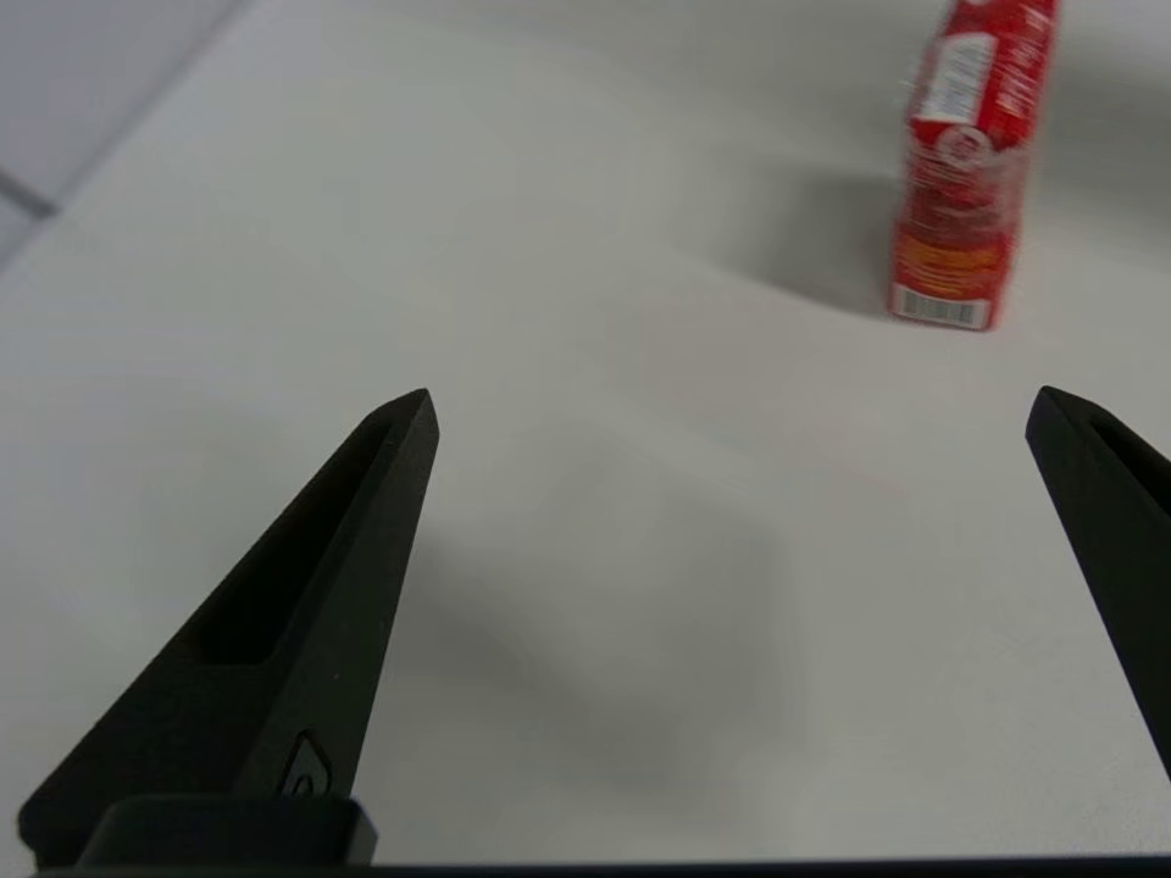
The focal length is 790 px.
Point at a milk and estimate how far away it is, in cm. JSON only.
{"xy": [961, 172], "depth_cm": 19.4}
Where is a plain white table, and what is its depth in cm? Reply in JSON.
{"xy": [623, 510], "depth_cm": 26.0}
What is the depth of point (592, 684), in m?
0.24
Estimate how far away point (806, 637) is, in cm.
23.2
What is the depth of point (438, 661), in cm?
25.4
